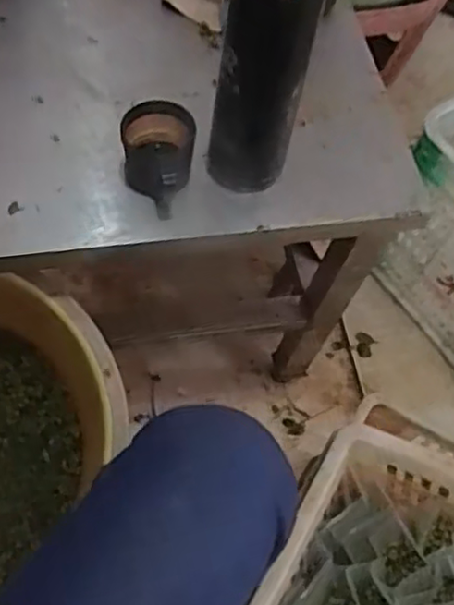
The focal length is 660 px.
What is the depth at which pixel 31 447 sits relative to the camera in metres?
0.684

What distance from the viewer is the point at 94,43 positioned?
27.09 inches

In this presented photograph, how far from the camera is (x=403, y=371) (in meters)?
1.061

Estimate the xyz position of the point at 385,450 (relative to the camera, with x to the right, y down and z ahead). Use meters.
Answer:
(0.155, 0.147, 0.669)

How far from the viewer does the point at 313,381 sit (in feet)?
3.427

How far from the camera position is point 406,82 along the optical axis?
1.426 metres

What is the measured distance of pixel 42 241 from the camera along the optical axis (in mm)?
555

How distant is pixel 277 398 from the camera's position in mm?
1014

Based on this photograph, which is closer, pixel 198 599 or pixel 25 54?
pixel 198 599

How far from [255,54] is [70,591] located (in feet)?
1.279

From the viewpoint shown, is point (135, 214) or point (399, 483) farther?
point (399, 483)

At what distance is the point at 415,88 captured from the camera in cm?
144.5

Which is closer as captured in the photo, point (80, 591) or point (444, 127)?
point (80, 591)

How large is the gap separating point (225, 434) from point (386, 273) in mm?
778

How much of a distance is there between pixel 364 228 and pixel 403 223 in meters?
0.036

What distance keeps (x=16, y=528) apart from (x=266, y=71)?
1.554 ft

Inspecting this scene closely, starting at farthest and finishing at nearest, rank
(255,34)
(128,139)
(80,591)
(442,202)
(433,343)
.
(433,343) > (442,202) > (128,139) > (255,34) > (80,591)

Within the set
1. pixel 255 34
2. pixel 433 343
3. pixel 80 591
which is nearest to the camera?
pixel 80 591

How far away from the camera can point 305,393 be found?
40.54 inches

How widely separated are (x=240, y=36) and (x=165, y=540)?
0.354 meters

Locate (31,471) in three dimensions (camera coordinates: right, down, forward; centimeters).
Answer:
(-20.5, 17.8, 67.3)

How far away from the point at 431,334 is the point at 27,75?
74.2 cm

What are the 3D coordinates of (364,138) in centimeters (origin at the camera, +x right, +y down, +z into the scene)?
(13.2, -15.9, 67.4)
